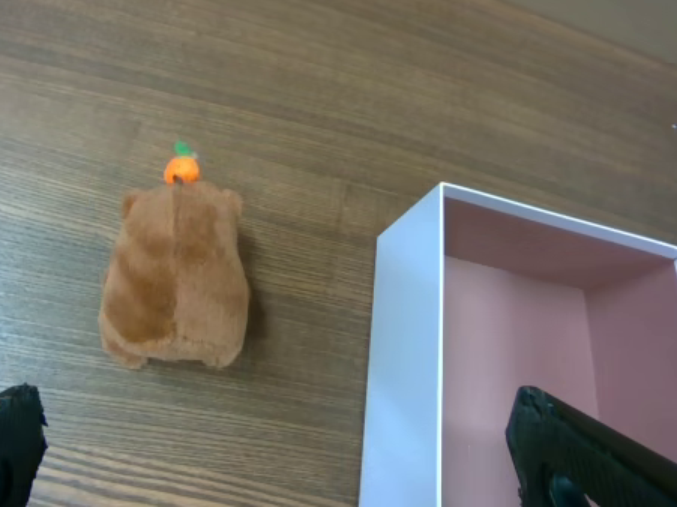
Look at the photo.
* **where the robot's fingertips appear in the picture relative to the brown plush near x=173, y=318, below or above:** Below
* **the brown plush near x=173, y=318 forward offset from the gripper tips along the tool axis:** 12.5 cm
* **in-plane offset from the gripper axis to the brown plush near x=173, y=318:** Left by 5.1 cm and down by 6.8 cm
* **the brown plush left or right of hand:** Left
